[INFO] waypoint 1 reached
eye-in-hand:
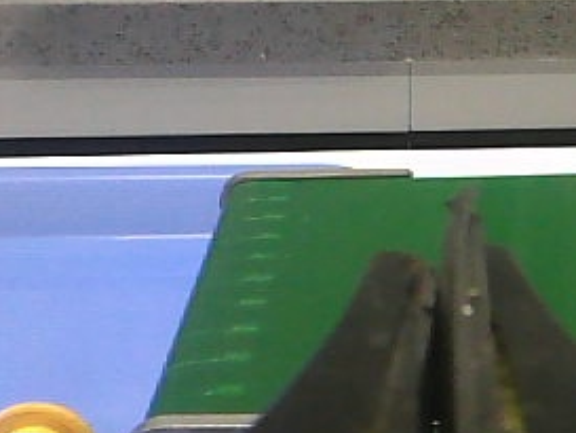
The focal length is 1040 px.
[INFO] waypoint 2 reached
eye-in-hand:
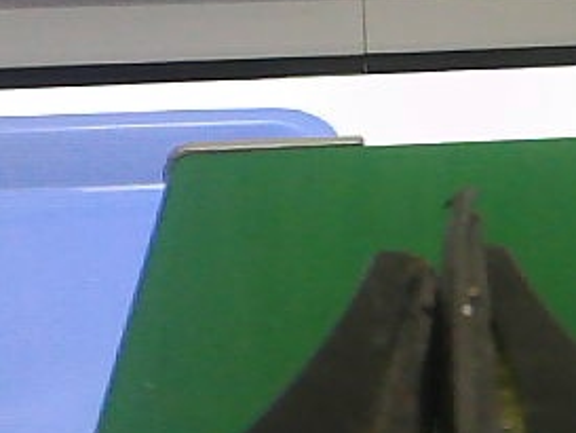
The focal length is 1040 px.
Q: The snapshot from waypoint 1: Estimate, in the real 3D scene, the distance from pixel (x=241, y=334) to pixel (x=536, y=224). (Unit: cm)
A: The distance is about 12.1 cm.
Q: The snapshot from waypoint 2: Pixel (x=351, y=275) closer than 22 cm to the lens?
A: no
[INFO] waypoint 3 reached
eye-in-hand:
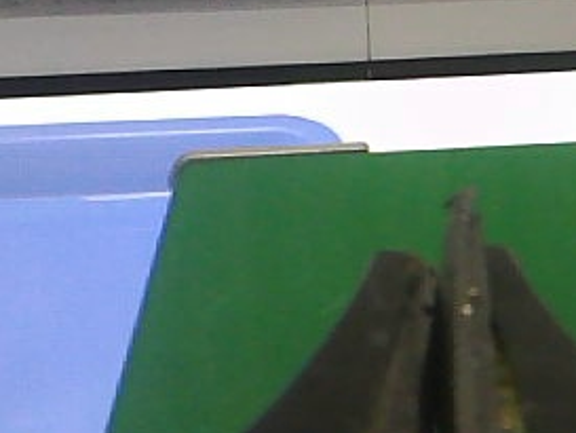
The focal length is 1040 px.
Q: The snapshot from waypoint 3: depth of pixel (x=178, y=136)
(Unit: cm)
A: Somewhere near 49.9 cm.
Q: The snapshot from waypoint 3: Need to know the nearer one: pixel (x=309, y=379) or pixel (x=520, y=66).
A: Should be pixel (x=309, y=379).
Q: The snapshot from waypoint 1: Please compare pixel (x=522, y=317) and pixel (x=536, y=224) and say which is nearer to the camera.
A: That would be pixel (x=522, y=317).
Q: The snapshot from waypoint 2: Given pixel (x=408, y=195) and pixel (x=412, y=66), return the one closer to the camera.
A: Pixel (x=408, y=195) is the nearer one.
